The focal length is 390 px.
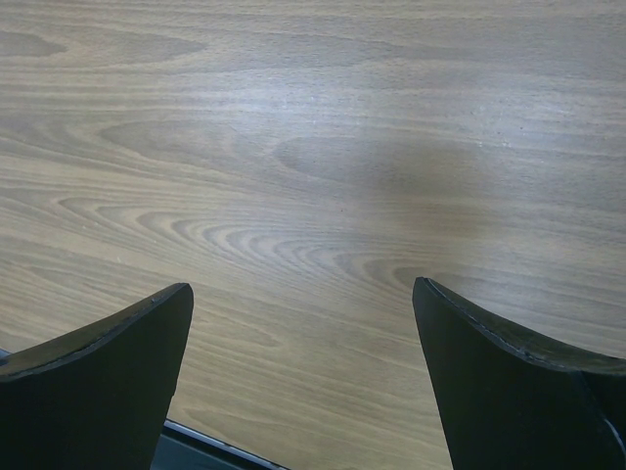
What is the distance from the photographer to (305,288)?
0.282 metres

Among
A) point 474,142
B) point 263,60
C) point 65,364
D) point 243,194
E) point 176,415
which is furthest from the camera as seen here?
point 176,415

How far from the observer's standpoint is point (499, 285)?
236 mm

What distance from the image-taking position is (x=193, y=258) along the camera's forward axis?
311 mm

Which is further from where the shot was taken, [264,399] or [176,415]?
[176,415]

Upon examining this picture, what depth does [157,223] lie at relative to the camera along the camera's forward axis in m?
0.316

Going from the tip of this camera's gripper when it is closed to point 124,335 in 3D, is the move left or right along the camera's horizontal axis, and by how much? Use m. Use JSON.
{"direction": "left", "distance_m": 0.043}

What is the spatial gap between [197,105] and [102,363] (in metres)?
0.235

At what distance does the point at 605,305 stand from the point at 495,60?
15.3cm

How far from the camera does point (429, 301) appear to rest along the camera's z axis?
130mm

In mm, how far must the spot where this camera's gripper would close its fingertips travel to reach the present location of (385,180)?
123

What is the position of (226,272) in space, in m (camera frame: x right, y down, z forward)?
(-0.069, 0.027, 0.303)

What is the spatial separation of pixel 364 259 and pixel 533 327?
112 millimetres

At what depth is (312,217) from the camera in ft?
0.884

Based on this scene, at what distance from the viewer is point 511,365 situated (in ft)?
0.250

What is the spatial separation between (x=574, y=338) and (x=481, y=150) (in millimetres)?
125

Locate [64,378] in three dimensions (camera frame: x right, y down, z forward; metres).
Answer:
(-0.049, 0.027, 0.074)

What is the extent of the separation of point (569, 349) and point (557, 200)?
0.165m

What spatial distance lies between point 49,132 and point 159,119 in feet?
0.399

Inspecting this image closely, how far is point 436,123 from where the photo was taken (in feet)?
0.755

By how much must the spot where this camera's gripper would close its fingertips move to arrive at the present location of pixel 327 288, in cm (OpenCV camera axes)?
(1.4, 1.7, 12.7)

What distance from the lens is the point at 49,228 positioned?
361 millimetres

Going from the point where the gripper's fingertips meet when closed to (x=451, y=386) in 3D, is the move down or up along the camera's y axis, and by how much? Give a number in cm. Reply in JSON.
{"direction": "down", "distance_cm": 2.4}

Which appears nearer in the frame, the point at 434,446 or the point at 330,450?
the point at 434,446

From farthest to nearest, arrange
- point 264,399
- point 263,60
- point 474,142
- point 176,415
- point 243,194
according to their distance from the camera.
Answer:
point 176,415 → point 264,399 → point 243,194 → point 263,60 → point 474,142

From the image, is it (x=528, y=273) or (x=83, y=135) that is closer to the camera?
(x=528, y=273)

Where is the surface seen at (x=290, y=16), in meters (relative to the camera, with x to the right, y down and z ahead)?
(-0.015, -0.142, 0.246)
